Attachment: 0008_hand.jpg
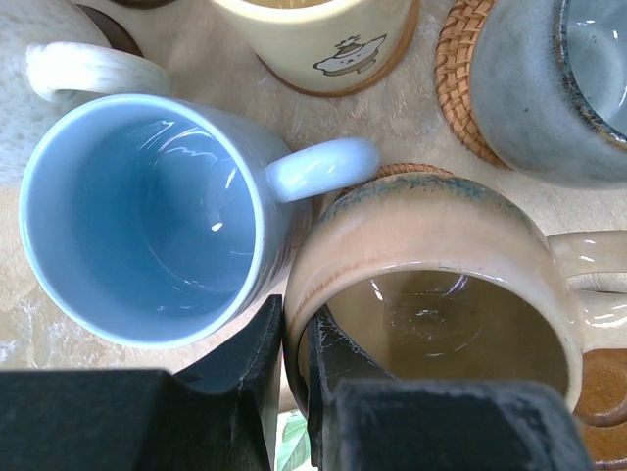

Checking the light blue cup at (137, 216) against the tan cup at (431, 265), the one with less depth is the tan cup.
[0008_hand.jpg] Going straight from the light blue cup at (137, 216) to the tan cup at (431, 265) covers 16 centimetres.
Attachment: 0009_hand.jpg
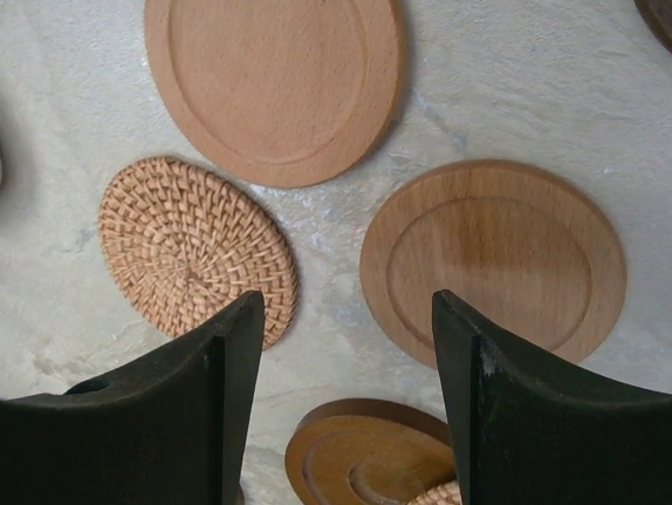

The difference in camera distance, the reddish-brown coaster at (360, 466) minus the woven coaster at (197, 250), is 3 centimetres.
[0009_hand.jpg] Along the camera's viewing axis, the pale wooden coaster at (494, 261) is 16 centimetres out.
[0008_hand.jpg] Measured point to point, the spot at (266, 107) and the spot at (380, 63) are 7 centimetres apart.
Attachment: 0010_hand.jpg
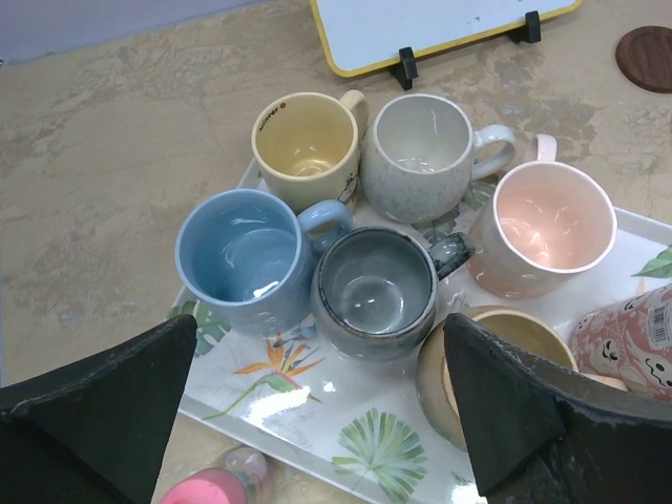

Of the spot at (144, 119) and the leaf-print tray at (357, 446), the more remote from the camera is the spot at (144, 119).
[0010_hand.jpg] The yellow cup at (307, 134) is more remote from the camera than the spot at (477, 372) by 23 centimetres.
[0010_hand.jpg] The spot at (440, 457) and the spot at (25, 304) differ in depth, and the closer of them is the spot at (440, 457).
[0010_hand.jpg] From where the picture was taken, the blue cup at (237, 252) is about 36 centimetres away.
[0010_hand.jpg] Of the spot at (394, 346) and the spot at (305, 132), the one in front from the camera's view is the spot at (394, 346).
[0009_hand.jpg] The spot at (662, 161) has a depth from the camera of 13 centimetres.
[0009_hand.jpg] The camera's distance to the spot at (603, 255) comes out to 14 centimetres.
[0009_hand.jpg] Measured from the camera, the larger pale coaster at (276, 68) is 15 centimetres away.
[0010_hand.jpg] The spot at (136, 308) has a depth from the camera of 37 centimetres.
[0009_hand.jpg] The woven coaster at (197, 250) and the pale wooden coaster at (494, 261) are 12 centimetres apart.
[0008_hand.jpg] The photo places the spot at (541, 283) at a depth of 10 centimetres.
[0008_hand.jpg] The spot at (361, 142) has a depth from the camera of 14 centimetres.
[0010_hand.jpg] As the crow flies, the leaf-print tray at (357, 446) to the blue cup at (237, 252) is 19 centimetres.
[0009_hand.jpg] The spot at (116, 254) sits 22 centimetres from the camera.
